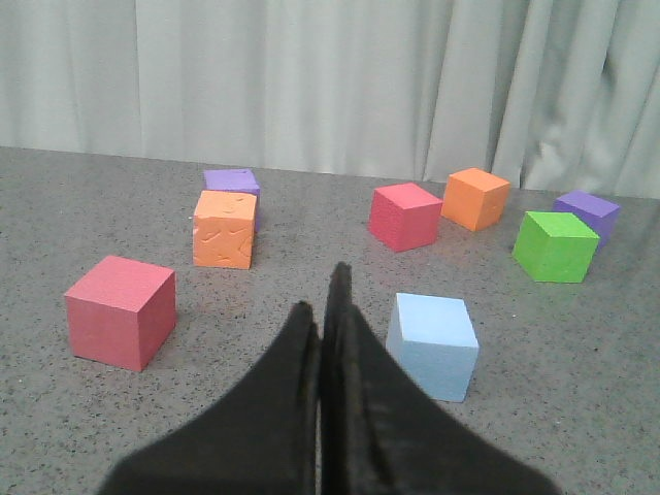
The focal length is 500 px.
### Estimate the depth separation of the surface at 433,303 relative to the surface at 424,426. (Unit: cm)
35.5

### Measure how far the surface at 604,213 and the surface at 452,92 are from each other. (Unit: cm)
26.7

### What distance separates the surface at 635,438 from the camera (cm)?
39.7

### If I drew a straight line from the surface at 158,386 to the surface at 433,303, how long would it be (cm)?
23.0

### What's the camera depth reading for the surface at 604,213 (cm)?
62.7

